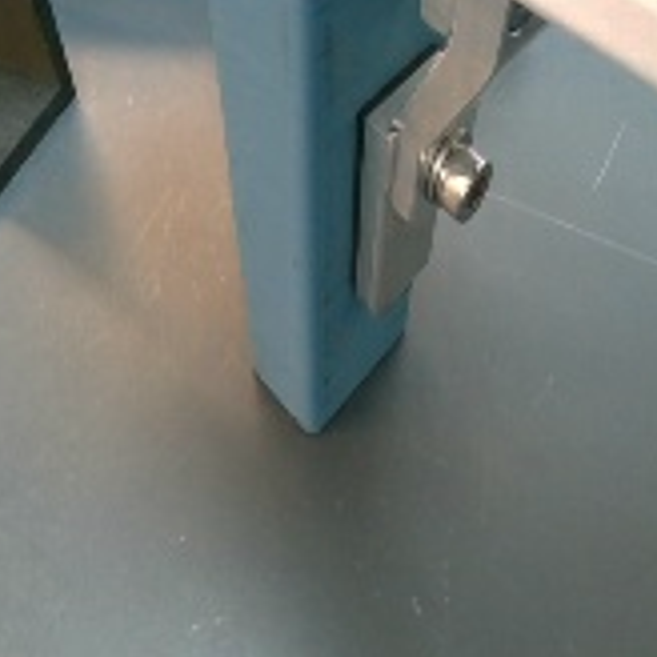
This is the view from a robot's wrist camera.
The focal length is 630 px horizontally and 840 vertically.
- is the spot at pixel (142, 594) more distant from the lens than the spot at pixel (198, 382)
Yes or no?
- No.
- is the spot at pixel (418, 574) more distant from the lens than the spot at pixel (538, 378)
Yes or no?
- No.
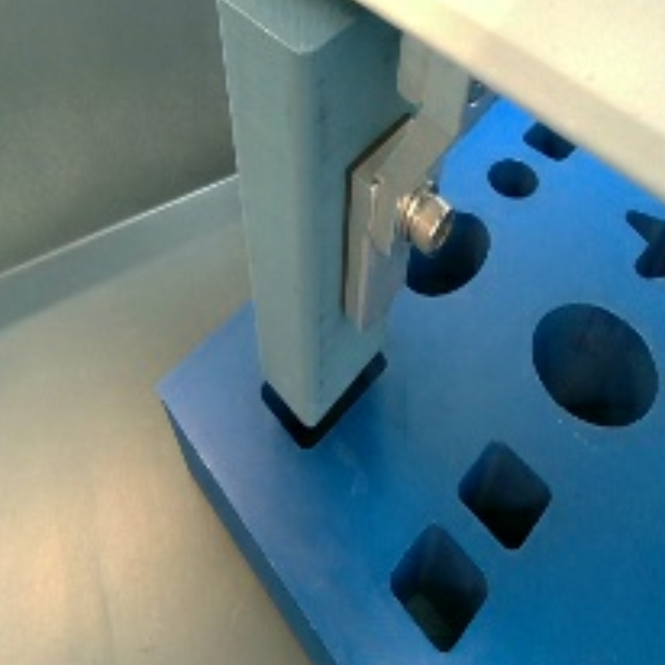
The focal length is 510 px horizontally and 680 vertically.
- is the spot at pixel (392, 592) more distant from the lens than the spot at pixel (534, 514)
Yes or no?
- No.
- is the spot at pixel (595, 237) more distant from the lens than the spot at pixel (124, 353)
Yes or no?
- No.
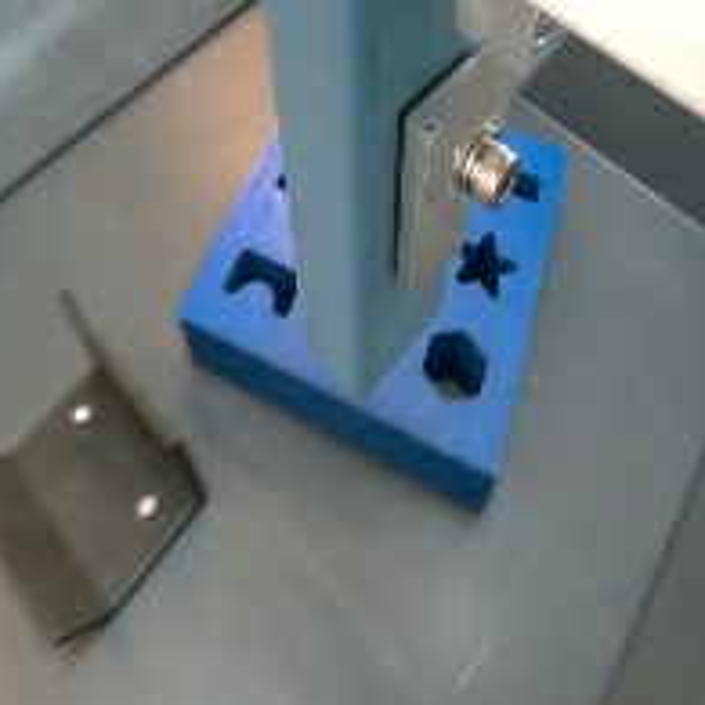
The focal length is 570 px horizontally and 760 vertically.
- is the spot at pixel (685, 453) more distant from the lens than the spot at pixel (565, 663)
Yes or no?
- Yes.
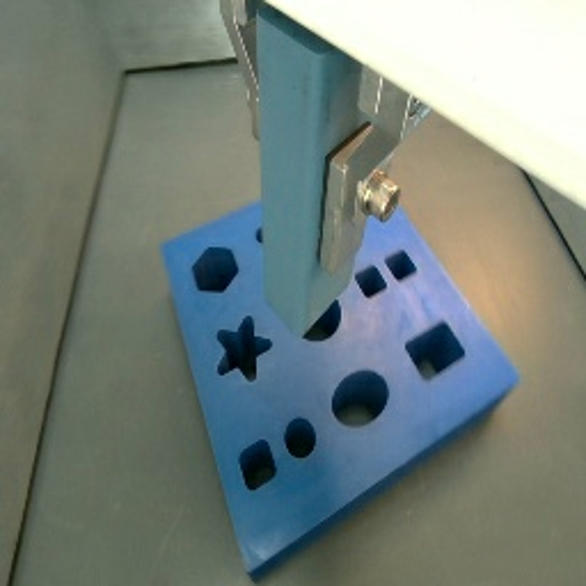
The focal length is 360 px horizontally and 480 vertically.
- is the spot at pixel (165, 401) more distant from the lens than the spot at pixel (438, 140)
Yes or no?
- No.
